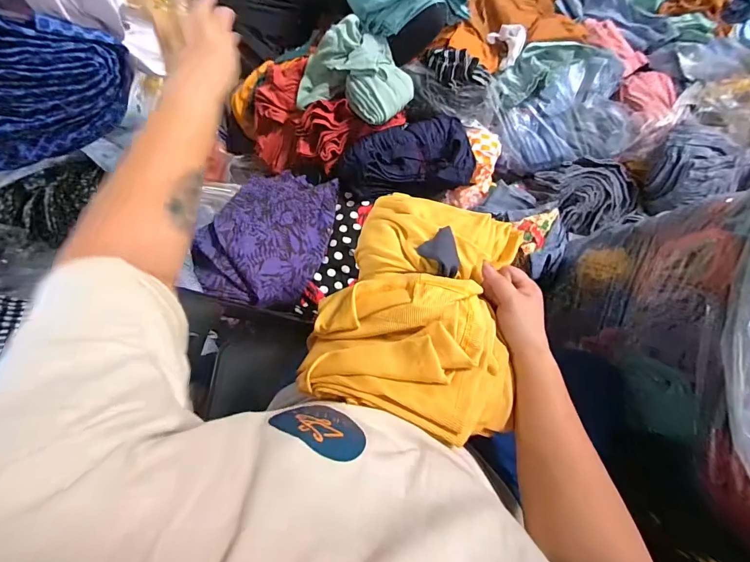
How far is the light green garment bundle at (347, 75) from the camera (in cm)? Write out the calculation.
Endpoints: (318, 43), (402, 111)
Real span ≈ 27.6 cm
Span in the image = √((402 - 318)² + (111 - 43)²) = 108 px
Focal length ≈ 380 px
Depth = focal length × real span / span in the image = 380 × 27.6 / 108 = 97.1 cm
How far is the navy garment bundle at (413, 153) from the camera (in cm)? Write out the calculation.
Endpoints: (338, 183), (471, 146)
Real span ≈ 35.0 cm
Span in the image = √((471 - 338)² + (183 - 146)²) = 138 px
Depth = focal length × real span / span in the image = 380 × 35.0 / 138 = 96.4 cm
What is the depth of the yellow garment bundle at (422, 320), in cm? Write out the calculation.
Endpoints: (490, 214), (421, 430)
Real span ≈ 28.4 cm
Span in the image = √((490 - 421)² + (430 - 214)²) = 227 px
Depth = focal length × real span / span in the image = 380 × 28.4 / 227 = 47.5 cm
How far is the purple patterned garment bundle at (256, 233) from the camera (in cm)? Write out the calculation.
Endpoints: (193, 241), (329, 241)
Real span ≈ 30.2 cm
Span in the image = 329 - 193 = 136 px
Depth = focal length × real span / span in the image = 380 × 30.2 / 136 = 84.4 cm
